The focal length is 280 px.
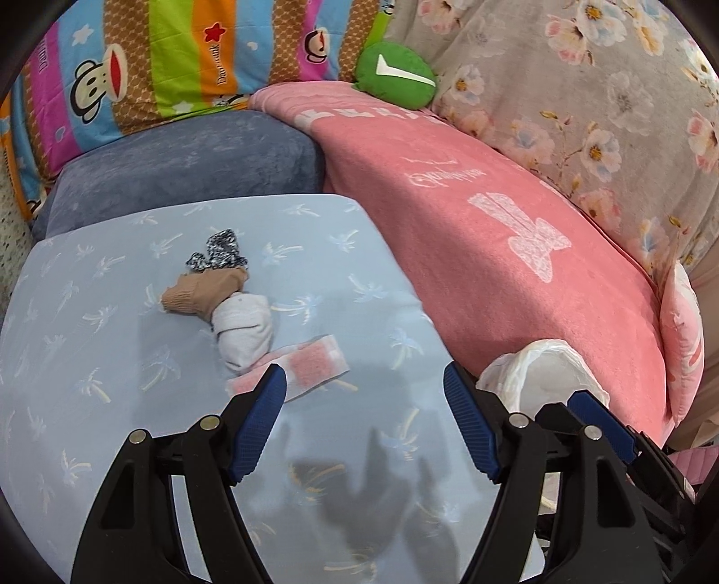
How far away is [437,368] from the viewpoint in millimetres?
286

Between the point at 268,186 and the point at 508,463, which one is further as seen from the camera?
the point at 268,186

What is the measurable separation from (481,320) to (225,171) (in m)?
0.591

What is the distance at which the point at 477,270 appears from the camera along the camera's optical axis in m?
0.426

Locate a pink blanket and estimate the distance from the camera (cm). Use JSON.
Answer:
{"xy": [517, 233], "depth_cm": 44.7}

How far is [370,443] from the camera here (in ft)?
0.720

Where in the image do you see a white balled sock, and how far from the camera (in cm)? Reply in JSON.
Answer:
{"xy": [245, 330], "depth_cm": 21.8}

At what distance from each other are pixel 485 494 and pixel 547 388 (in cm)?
26.1

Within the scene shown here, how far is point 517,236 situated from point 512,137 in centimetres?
66.1

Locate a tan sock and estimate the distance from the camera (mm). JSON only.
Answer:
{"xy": [202, 292], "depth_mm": 229}

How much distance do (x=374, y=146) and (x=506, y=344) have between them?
469mm

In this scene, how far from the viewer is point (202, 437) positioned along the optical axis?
6.5cm

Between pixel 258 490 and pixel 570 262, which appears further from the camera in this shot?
pixel 570 262

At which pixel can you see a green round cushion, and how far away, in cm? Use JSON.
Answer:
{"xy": [396, 74], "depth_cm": 84.1}

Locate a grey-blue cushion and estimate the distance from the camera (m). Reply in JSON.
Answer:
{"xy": [180, 161], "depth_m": 0.444}

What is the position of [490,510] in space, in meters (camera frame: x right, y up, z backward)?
(0.123, -0.214, -0.191)

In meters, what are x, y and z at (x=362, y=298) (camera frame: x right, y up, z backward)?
(-0.004, -0.005, -0.320)

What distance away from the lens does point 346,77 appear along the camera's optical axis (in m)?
0.889

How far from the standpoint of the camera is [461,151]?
68.9cm

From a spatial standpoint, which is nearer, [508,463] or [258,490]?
[508,463]

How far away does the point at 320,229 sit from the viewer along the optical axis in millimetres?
379

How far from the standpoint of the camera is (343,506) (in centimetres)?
17.9
